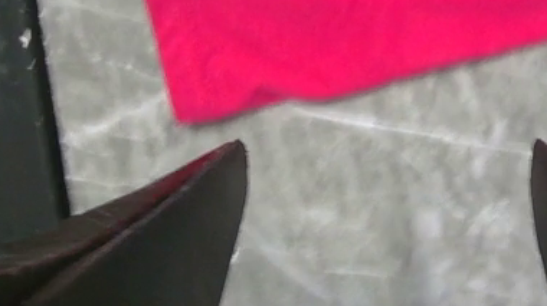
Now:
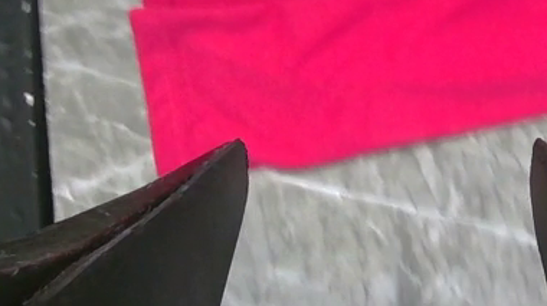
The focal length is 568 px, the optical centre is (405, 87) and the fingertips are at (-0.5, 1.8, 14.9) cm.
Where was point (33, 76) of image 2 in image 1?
[27, 16]
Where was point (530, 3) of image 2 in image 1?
out of view
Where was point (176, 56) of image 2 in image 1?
out of view
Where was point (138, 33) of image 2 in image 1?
out of view
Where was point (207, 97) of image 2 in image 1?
[221, 27]
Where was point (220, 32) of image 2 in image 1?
out of view
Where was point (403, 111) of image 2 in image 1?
[438, 30]
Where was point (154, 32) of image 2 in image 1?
out of view
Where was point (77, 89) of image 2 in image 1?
[76, 27]
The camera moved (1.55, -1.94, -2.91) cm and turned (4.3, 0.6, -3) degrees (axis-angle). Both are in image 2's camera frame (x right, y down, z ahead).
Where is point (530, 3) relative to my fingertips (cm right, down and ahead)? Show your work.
In image 1: out of view, so can't triangulate
Estimated depth ≈ 33.1 cm
Right of the camera = (x - centre x) × depth / focal length = (530 - 405) × 33.1 / 568 = 7.3 cm
Down from the camera = (y - centre y) × depth / focal length = (3 - 87) × 33.1 / 568 = -4.9 cm
From the fingertips = (right, down, depth) - fingertips = (7.3, -4.9, 33.1) - (-0.5, 1.8, 14.9) = (7.8, -6.7, 18.2) cm
Between the fingers? no
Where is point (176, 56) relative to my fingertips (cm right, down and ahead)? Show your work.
In image 1: out of view, so can't triangulate
Estimated depth ≈ 31.1 cm
Right of the camera = (x - centre x) × depth / focal length = (176 - 405) × 31.1 / 568 = -12.5 cm
Down from the camera = (y - centre y) × depth / focal length = (56 - 87) × 31.1 / 568 = -1.7 cm
From the fingertips = (right, down, depth) - fingertips = (-12.5, -1.7, 31.1) - (-0.5, 1.8, 14.9) = (-12.0, -3.5, 16.2) cm
Between the fingers? no
